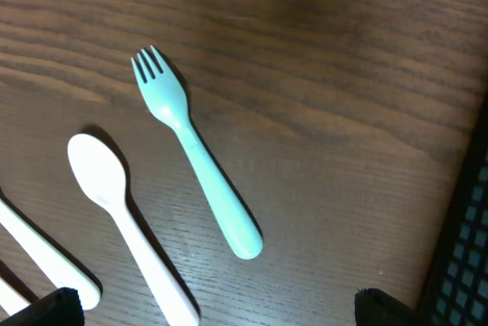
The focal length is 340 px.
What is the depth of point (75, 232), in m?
0.246
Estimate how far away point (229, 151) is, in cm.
23.3
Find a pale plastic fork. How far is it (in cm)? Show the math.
Pixel: (160, 86)
Endpoints: (140, 51), (250, 257)
Apparent size = √((250 − 140)² + (257 − 51)²) = 234 px
True size ≈ 15.9 cm
Distance = focal length × true size / apparent size = 340 × 15.9 / 234 = 23.1 cm
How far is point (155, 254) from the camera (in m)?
0.241
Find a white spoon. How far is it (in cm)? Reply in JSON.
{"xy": [96, 164], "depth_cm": 23.1}
